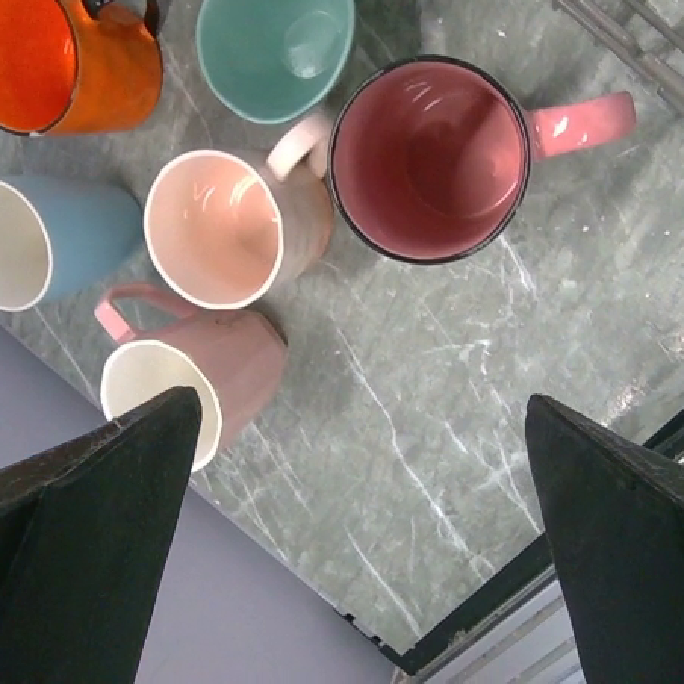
The side-to-side move that centers the gripper on the mint green cup at (277, 18) is 5.7 cm to the left.
Measured along the approach axis, the fingertips are short of the pink cup at (435, 147) by 22.8 cm.
The lateral correction needed for the light blue cup at (74, 233) is to the left.
The glossy pink handled mug at (226, 354) has a depth from the camera of 35.1 cm.
Centering the tool tip on the pink cup at (435, 147) calls for a sideways translation of 3.8 cm to the right.
The lateral offset of the glossy pink handled mug at (226, 354) from the gripper fingertips is 8.5 cm to the left.
